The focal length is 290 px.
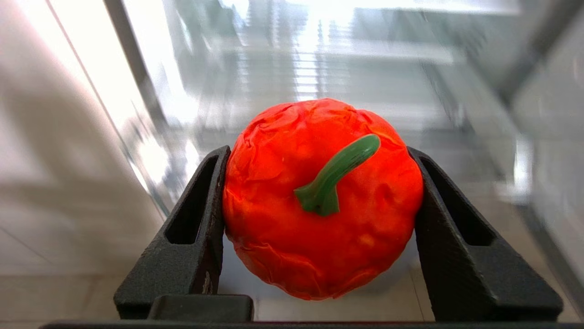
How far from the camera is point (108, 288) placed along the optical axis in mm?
1058

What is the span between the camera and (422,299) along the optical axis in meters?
1.054

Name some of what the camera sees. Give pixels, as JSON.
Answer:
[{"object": "curved green stem", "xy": [335, 175]}]
